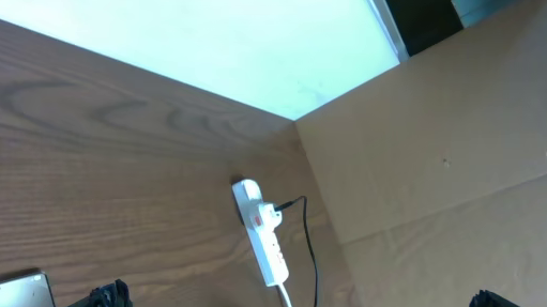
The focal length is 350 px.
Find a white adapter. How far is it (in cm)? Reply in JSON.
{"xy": [262, 218], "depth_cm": 63.0}
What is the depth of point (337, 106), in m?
1.022
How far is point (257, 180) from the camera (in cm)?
76.5
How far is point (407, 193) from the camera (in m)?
0.932
